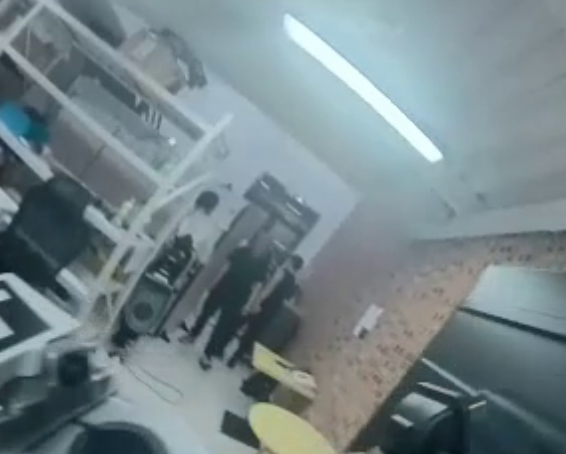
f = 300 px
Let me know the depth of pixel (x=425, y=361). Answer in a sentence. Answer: Looking through the camera, pixel (x=425, y=361) is about 0.41 m away.
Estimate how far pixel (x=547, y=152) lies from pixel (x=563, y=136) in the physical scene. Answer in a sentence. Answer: The 3D distance between pixel (x=563, y=136) and pixel (x=547, y=152) comes to 0.17 m.
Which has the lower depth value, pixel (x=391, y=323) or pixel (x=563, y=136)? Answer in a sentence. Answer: Weighing pixel (x=391, y=323) against pixel (x=563, y=136) for camera distance, the nearer is pixel (x=563, y=136).
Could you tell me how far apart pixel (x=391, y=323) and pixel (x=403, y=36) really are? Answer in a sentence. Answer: In the real scene, pixel (x=391, y=323) and pixel (x=403, y=36) are separated by 1.86 m, point to point.
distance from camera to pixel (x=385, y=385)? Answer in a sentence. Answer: Measured from the camera, pixel (x=385, y=385) is 1.50 m away.
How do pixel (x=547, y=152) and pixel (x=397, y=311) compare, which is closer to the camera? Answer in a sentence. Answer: Between pixel (x=547, y=152) and pixel (x=397, y=311), the one closer to the camera is pixel (x=547, y=152).
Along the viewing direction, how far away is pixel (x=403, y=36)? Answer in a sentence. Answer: Seen from the camera, pixel (x=403, y=36) lies at a depth of 1.60 m.
